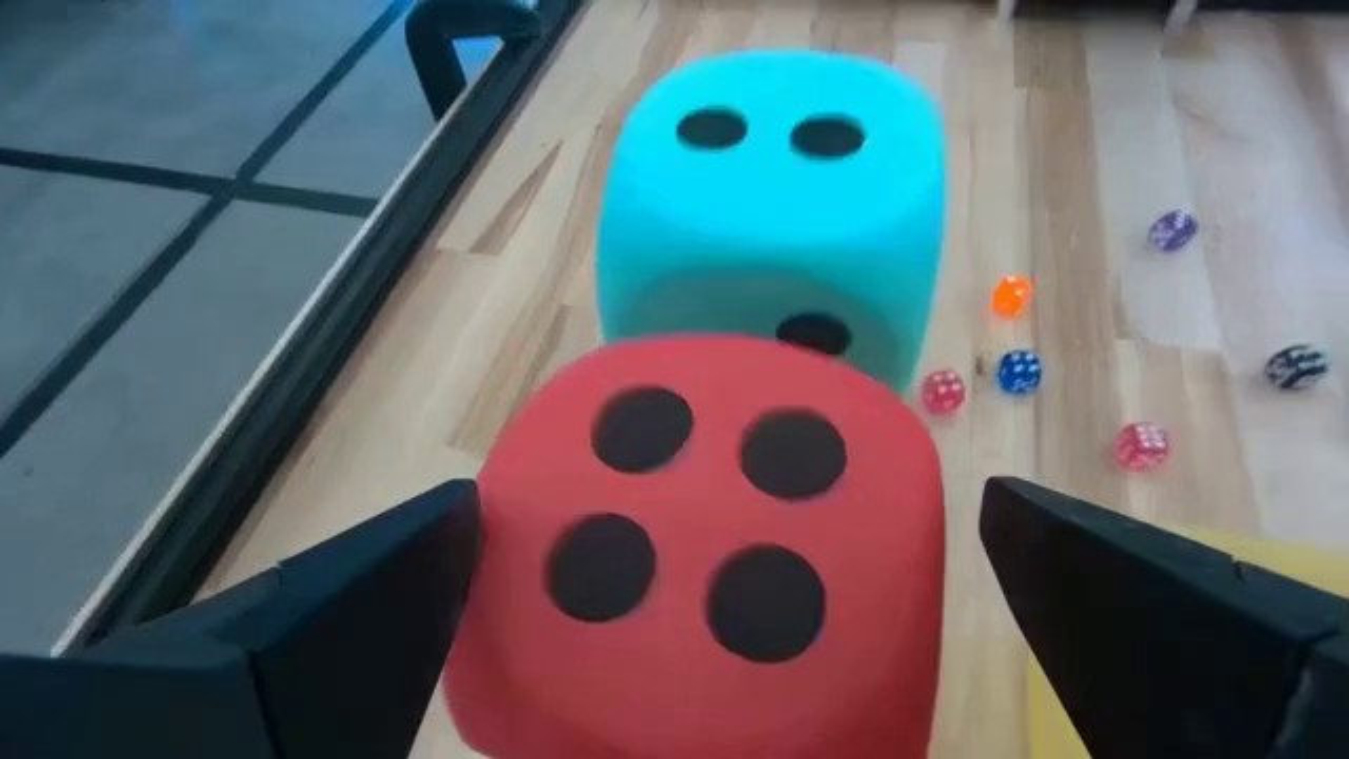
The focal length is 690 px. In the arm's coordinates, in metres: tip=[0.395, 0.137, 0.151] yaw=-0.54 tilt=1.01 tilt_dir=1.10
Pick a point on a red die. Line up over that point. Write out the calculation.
Red die: pixel (700, 623)
Spot straight below the gripper: (741, 504)
Gap right in the picture: about -0.007 m
Gap up in the picture: about -0.018 m
Picture right, in the arm's axes = (cos(yaw), sin(yaw)) = (cos(-0.54), sin(-0.54)) = (0.858, -0.514)
Picture up, in the arm's axes = (-sin(yaw), cos(yaw)) = (0.514, 0.858)
Move = gap right * picture right + gap up * picture up = -0.007 * (0.858, -0.514) + (-0.018) * (0.514, 0.858) = (-0.015, -0.012) m
Target = tip + move = (0.395, 0.137) + (-0.015, -0.012) = (0.380, 0.125) m
Distance to move = sqrt((-0.015)^2 + (-0.012)^2) = 0.019 m
Already lined up (within 0.02 m)? 0.019 < 0.02, so yes
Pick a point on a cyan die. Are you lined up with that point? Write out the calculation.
Cyan die: pixel (774, 190)
Spot straight below the gripper: (741, 504)
Gap right in the picture: about 0.013 m
Gap up in the picture: about 0.074 m
Picture right, in the arm's axes = (cos(yaw), sin(yaw)) = (cos(-0.54), sin(-0.54)) = (0.858, -0.514)
Picture up, in the arm's axes = (-sin(yaw), cos(yaw)) = (0.514, 0.858)
Move = gap right * picture right + gap up * picture up = 0.013 * (0.858, -0.514) + 0.074 * (0.514, 0.858) = (0.049, 0.057) m
Target = tip + move = (0.395, 0.137) + (0.049, 0.057) = (0.444, 0.194) m
Distance to move = sqrt(0.049^2 + 0.057^2) = 0.075 m
Lined up (within 0.02 m)? 0.075 >= 0.02, so no
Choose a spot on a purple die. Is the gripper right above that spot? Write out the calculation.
Purple die: pixel (1172, 230)
Spot straight below the gripper: (741, 504)
Gap right in the picture: about 0.217 m
Gap up in the picture: about 0.212 m
Picture right, in the arm's axes = (cos(yaw), sin(yaw)) = (cos(-0.54), sin(-0.54)) = (0.858, -0.514)
Picture up, in the arm's axes = (-sin(yaw), cos(yaw)) = (0.514, 0.858)
Move = gap right * picture right + gap up * picture up = 0.217 * (0.858, -0.514) + 0.212 * (0.514, 0.858) = (0.295, 0.070) m
Target = tip + move = (0.395, 0.137) + (0.295, 0.070) = (0.690, 0.207) m
Distance to move = sqrt(0.295^2 + 0.070^2) = 0.303 m
Lined up (within 0.02 m)? 0.303 >= 0.02, so no
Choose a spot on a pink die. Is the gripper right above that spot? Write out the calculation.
Pink die: pixel (1141, 441)
Spot straight below the gripper: (741, 504)
Gap right in the picture: about 0.158 m
Gap up in the picture: about 0.096 m
Picture right, in the arm's axes = (cos(yaw), sin(yaw)) = (cos(-0.54), sin(-0.54)) = (0.858, -0.514)
Picture up, in the arm's axes = (-sin(yaw), cos(yaw)) = (0.514, 0.858)
Move = gap right * picture right + gap up * picture up = 0.158 * (0.858, -0.514) + 0.096 * (0.514, 0.858) = (0.185, 0.001) m
Target = tip + move = (0.395, 0.137) + (0.185, 0.001) = (0.580, 0.138) m
Distance to move = sqrt(0.185^2 + 0.001^2) = 0.185 m
Lined up (within 0.02 m)? 0.185 >= 0.02, so no
